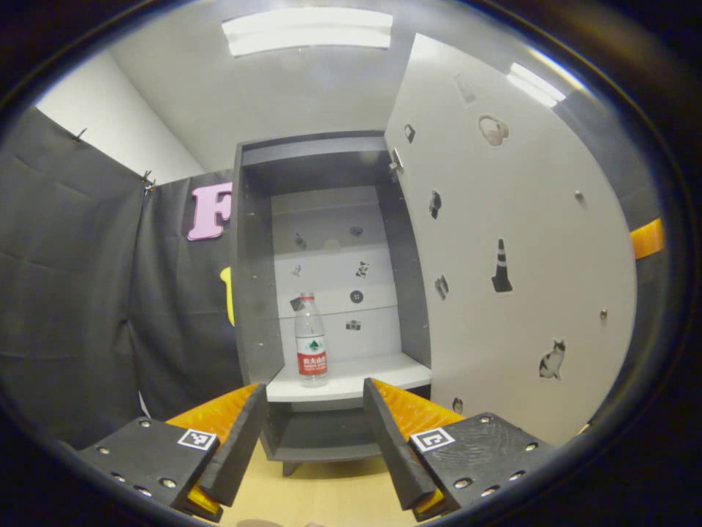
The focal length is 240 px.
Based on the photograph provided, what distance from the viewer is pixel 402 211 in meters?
0.560

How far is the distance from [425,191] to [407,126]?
6.13 inches

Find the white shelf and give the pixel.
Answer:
(360, 377)

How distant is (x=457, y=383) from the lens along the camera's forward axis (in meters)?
0.301

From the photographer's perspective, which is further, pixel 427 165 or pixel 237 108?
pixel 237 108

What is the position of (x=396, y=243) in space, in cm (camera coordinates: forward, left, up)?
(65.6, -13.1, 6.4)

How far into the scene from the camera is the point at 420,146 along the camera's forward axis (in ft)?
1.135

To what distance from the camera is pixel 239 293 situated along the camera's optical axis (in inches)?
16.01

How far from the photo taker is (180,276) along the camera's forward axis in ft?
2.752

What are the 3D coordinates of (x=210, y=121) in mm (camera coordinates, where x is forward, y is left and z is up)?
(1697, 1402, 1748)

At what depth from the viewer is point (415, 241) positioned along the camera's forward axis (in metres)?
0.500

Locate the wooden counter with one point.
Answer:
(316,490)

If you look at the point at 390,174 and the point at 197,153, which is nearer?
the point at 390,174

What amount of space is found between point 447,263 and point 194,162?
3.135 metres

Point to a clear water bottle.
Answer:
(311, 340)

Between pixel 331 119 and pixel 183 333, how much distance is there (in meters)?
2.552

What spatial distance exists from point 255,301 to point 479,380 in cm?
47.1

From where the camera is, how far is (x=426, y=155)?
1.109ft

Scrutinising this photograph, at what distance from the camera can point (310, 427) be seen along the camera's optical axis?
0.523 m

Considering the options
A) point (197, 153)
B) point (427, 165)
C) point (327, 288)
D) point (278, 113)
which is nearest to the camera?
point (427, 165)
